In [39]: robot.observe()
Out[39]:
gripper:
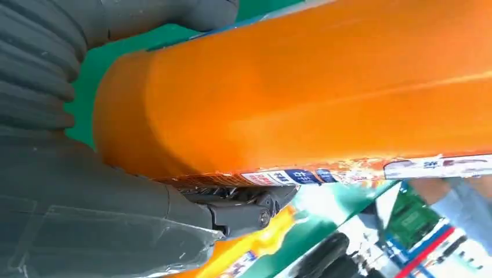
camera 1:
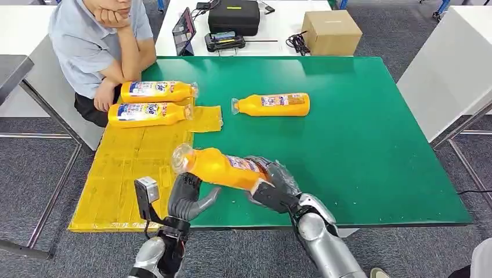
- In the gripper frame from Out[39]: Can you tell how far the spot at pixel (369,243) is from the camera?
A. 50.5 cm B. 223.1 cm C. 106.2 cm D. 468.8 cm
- C. 106.2 cm
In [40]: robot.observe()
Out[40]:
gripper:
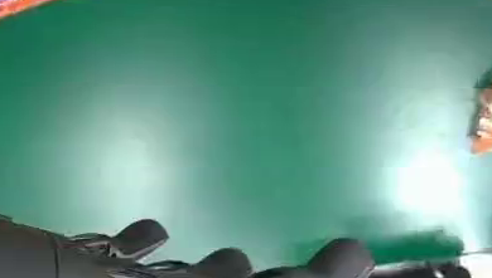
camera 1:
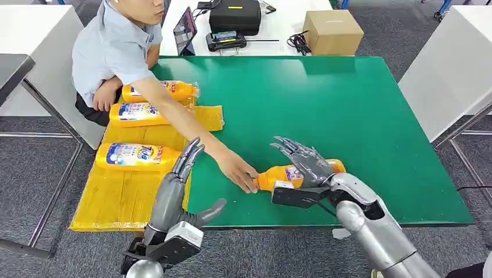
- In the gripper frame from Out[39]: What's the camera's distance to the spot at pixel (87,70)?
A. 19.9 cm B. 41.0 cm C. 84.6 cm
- A. 19.9 cm
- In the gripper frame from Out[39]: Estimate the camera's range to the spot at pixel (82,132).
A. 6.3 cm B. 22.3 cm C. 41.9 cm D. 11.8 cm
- B. 22.3 cm
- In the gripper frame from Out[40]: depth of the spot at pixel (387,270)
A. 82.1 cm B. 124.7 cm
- A. 82.1 cm
